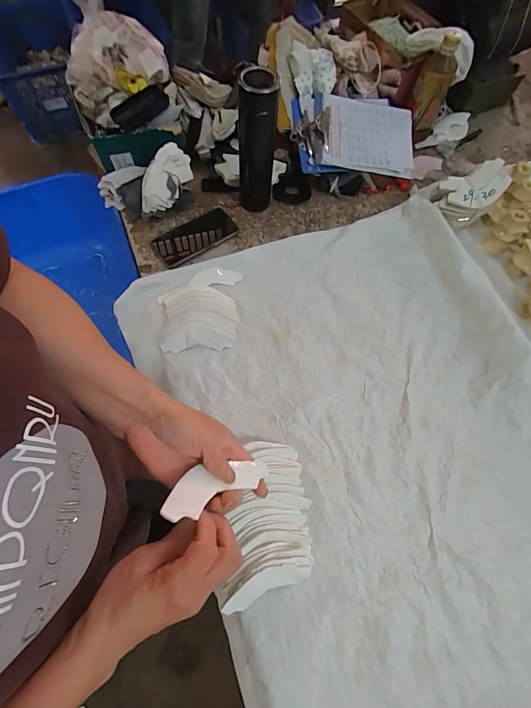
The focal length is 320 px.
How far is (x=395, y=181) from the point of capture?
28.00 inches

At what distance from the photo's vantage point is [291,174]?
69.0 cm

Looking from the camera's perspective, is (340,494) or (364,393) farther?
(364,393)

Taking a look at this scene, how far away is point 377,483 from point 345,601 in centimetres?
16.0

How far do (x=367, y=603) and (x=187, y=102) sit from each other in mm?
961

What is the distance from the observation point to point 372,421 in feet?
1.717

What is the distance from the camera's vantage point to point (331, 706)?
38.7cm

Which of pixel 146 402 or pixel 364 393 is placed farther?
pixel 364 393

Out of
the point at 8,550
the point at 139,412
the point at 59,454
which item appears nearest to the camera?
the point at 8,550

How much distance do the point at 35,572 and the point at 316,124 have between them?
0.802m

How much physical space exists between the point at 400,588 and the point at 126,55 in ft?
3.328

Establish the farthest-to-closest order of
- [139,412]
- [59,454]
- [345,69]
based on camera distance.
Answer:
[345,69]
[139,412]
[59,454]

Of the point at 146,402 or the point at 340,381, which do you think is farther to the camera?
the point at 340,381

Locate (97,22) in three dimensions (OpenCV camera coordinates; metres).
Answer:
(-0.328, -0.647, 0.626)

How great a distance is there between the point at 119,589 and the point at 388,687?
39.0 cm

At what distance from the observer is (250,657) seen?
0.417 meters

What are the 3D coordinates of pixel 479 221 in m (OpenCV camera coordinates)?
(0.455, -0.281, 0.682)

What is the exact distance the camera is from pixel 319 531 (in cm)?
45.9

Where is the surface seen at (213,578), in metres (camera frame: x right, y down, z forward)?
(-0.040, 0.171, 0.245)

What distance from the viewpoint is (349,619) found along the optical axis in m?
0.424

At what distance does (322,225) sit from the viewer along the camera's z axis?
67.0 cm

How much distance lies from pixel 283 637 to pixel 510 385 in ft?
1.668

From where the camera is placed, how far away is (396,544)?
45.9 cm
